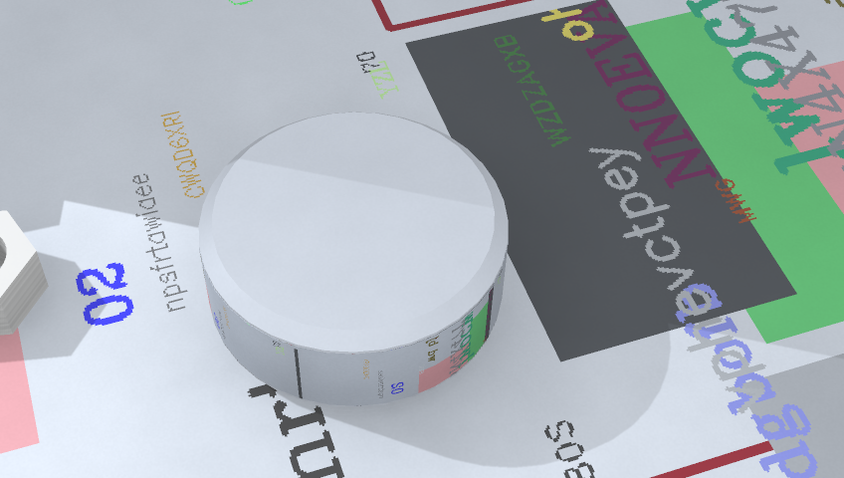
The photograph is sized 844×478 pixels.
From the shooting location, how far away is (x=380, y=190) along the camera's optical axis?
36.3 cm

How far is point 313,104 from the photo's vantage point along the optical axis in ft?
1.42

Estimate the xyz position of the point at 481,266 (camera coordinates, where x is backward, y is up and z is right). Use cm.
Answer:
(-34.7, -0.7, 1.6)

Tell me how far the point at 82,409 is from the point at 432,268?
0.10 metres

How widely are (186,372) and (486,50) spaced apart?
158 mm

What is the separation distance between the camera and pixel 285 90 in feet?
1.43

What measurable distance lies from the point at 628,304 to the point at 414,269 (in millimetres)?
74

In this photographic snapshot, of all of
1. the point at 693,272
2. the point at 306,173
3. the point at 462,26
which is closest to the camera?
the point at 306,173

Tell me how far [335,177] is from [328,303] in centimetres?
4.3

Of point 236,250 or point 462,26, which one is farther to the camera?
point 462,26

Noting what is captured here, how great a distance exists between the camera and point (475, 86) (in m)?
0.44

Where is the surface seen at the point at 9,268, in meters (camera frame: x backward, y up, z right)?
(-0.366, -0.008, -0.115)

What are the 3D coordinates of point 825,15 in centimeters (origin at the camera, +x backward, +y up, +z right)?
(-46.4, 7.9, 14.3)

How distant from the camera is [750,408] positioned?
362 mm

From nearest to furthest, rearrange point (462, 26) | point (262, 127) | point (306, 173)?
point (306, 173)
point (262, 127)
point (462, 26)

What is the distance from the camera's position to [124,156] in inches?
16.38

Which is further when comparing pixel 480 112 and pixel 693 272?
pixel 480 112

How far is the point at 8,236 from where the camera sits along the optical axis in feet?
1.23

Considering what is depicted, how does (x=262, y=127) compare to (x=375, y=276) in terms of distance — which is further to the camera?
(x=262, y=127)

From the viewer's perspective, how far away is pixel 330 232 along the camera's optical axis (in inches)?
13.91

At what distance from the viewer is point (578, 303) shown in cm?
38.3

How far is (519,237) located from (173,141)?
0.379ft

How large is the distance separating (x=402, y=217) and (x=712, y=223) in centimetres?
10.5
